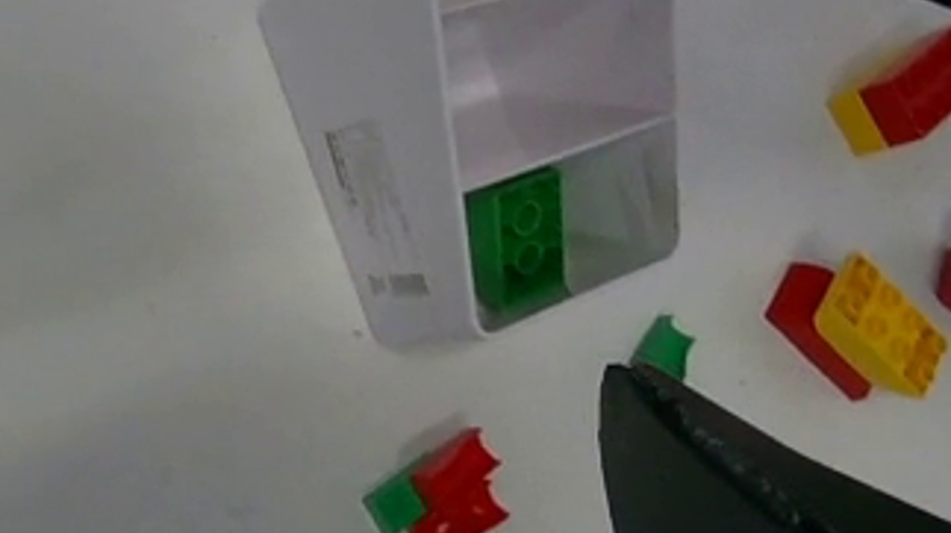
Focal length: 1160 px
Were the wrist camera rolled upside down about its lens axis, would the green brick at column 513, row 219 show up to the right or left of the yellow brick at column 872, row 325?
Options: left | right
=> right
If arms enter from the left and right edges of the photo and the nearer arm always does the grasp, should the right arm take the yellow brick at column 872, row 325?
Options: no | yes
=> yes
